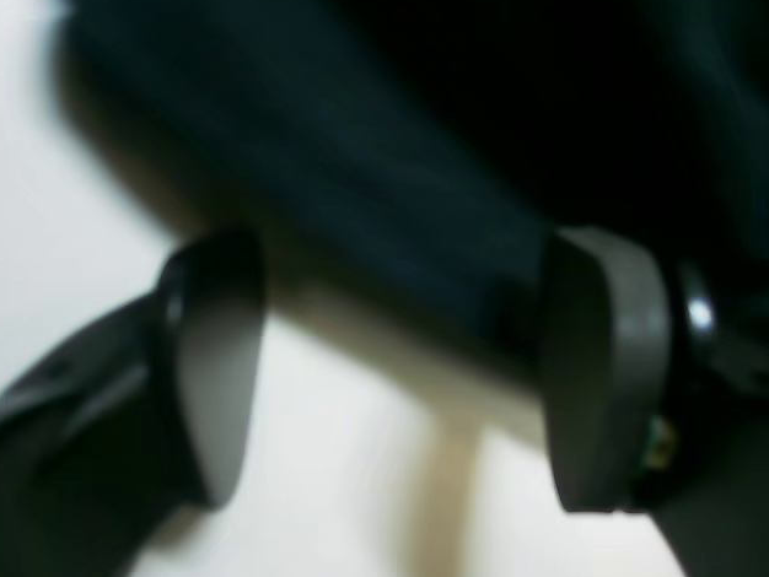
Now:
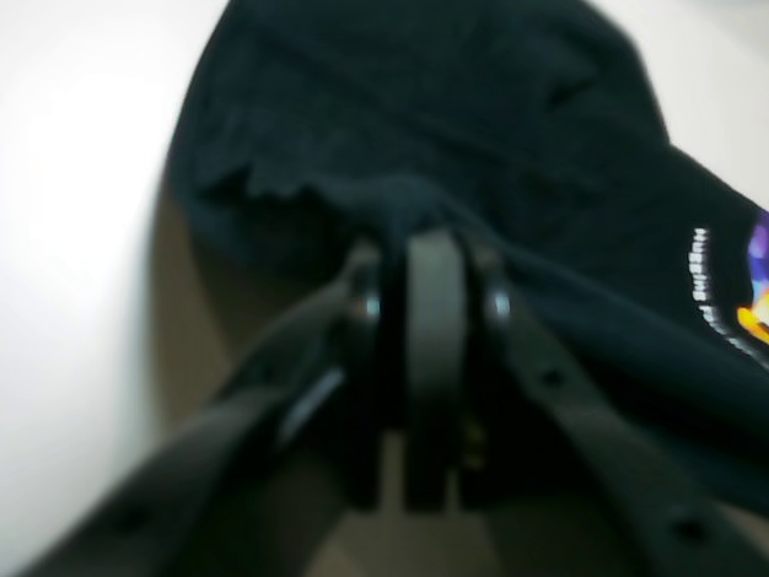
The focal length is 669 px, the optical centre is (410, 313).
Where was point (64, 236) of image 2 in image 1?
out of view
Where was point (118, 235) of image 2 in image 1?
out of view
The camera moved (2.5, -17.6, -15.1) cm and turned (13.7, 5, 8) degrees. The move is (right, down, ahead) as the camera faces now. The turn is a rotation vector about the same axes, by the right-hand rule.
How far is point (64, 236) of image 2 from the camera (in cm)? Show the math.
Same point in image 1: out of view, so can't triangulate
Estimated depth: about 25.4 cm
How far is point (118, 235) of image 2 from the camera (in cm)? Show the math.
Same point in image 1: out of view, so can't triangulate
Estimated depth: about 26.4 cm
